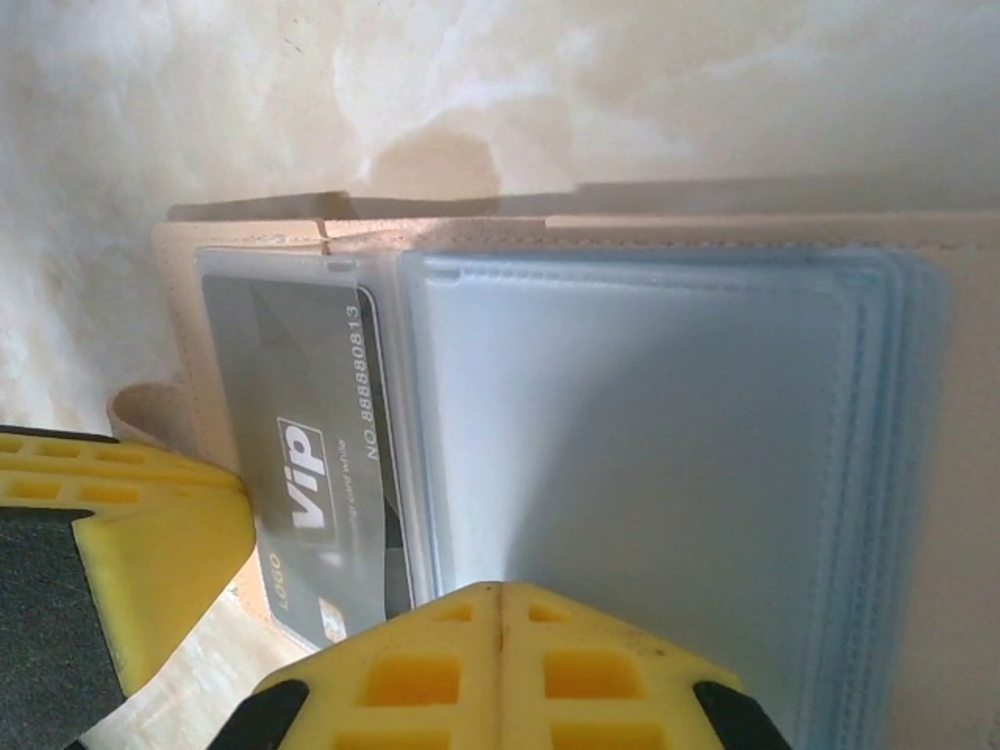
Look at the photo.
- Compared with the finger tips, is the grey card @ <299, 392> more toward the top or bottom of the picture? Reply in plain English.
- The grey card @ <299, 392> is nearer the top of the picture than the finger tips.
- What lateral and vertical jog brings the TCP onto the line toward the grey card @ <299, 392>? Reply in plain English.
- 1.5 in left and 0.8 in up should do it.
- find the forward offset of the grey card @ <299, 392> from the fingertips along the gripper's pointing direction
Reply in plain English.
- Roughly 1.4 in.
